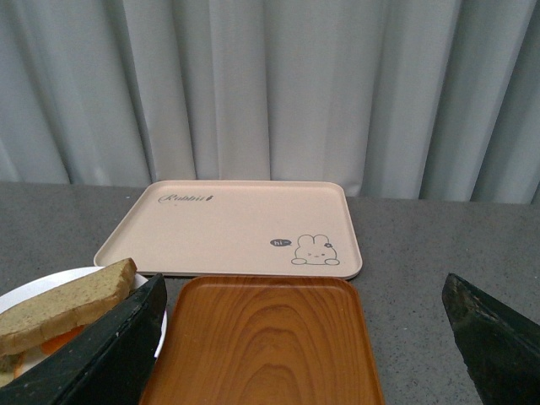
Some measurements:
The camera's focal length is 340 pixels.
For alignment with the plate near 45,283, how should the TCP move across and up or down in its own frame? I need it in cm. It's 28.1 cm left and 21.2 cm down in the gripper's frame.
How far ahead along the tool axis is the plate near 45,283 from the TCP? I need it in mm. 225 mm more.
